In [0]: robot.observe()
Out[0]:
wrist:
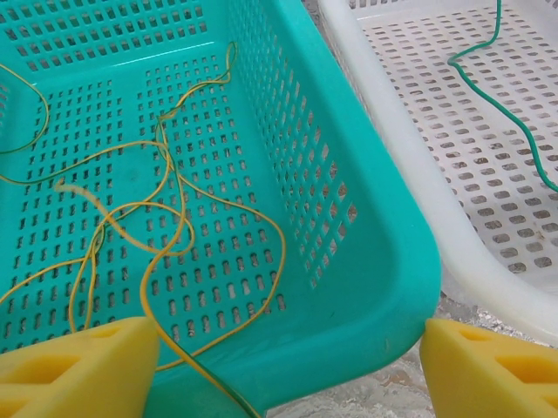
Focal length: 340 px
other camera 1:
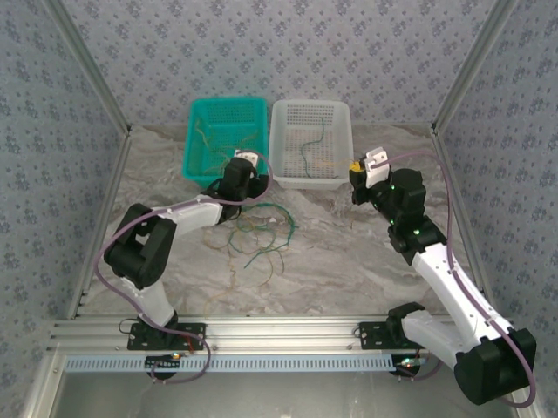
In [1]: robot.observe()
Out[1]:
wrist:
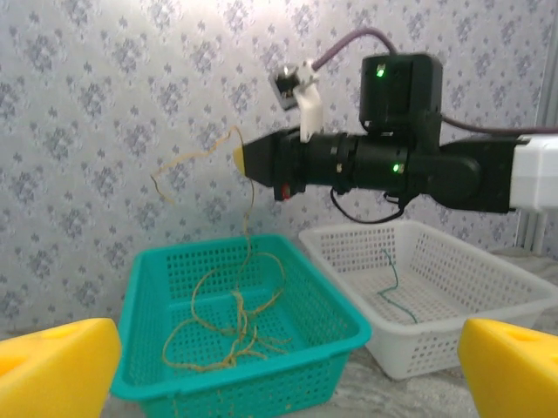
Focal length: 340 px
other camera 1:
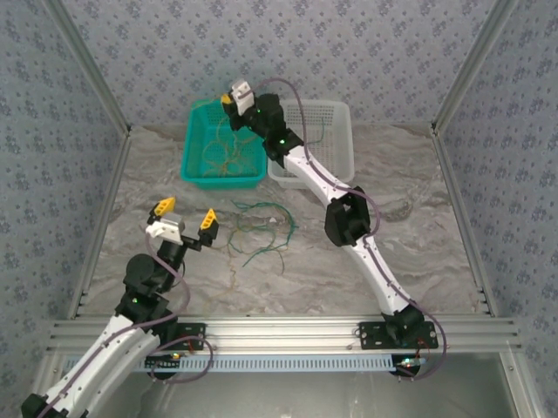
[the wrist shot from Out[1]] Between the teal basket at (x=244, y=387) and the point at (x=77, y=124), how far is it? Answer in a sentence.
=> The segment joining the point at (x=77, y=124) and the teal basket at (x=244, y=387) has a length of 46.2 cm.
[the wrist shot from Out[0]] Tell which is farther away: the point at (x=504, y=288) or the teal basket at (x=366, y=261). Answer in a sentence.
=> Depth comparison of the point at (x=504, y=288) and the teal basket at (x=366, y=261): the farther is the teal basket at (x=366, y=261).
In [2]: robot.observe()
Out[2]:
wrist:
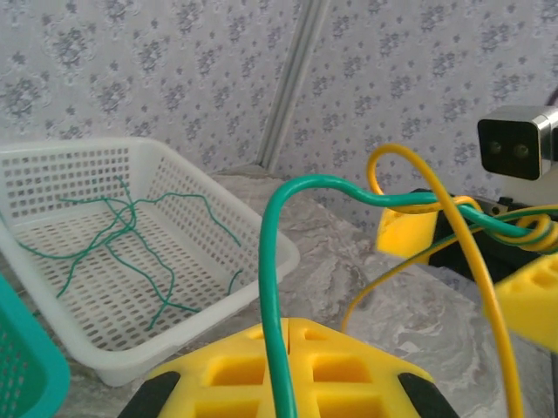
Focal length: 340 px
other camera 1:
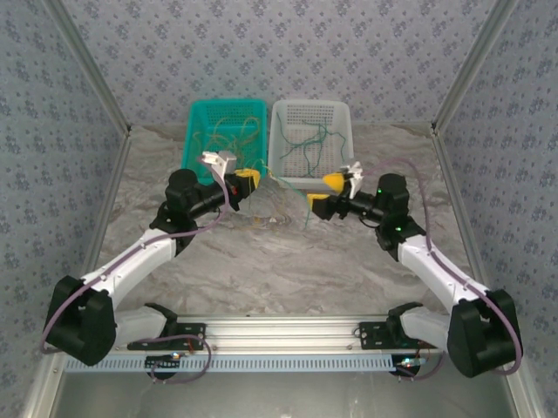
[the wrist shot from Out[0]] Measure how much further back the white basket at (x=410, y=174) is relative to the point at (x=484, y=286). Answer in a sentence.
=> The range offset of the white basket at (x=410, y=174) beyond the point at (x=484, y=286) is 2.1 cm.
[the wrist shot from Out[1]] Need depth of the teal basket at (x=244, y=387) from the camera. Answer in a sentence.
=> In camera coordinates, the teal basket at (x=244, y=387) has a depth of 31.9 cm.
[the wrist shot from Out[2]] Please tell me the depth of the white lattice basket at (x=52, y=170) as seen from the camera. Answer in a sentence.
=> The estimated depth of the white lattice basket at (x=52, y=170) from the camera is 46.0 cm.
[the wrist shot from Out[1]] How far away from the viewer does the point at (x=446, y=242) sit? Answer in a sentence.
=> The point at (x=446, y=242) lies at roughly 61.4 cm from the camera.
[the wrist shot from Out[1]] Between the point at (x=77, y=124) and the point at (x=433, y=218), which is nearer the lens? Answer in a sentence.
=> Between the point at (x=77, y=124) and the point at (x=433, y=218), the nearer to the camera turns out to be the point at (x=77, y=124).
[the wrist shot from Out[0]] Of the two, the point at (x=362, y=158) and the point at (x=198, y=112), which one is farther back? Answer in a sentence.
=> Of the point at (x=362, y=158) and the point at (x=198, y=112), the more distant from the viewpoint is the point at (x=198, y=112).
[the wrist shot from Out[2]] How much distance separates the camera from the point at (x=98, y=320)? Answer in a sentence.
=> In camera coordinates, the point at (x=98, y=320) has a depth of 37.3 cm.
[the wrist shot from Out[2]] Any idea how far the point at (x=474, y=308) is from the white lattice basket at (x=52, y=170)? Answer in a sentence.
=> The distance separating the point at (x=474, y=308) and the white lattice basket at (x=52, y=170) is roughly 72.9 cm.
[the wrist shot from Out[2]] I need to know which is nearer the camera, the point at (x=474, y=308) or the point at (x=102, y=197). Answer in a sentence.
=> Looking at the point at (x=474, y=308) and the point at (x=102, y=197), the camera sits closer to the point at (x=102, y=197).
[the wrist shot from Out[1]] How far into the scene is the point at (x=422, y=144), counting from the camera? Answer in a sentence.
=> Looking through the camera, the point at (x=422, y=144) is about 29.2 cm away.
